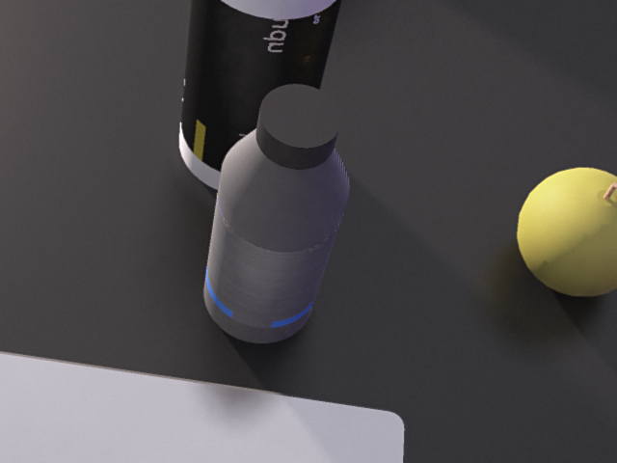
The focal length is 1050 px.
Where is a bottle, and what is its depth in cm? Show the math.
Pixel: (277, 217)
Edge pixels: (217, 194), (336, 232)
Size in the image = √((336 - 217)² + (232 - 194)²) = 125 px
True size ≈ 5.0 cm
Depth = focal length · true size / size in the image = 1050 · 5.0 / 125 = 42.0 cm
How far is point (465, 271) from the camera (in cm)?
51.4
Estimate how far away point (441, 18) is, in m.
0.610
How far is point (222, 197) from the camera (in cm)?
41.0
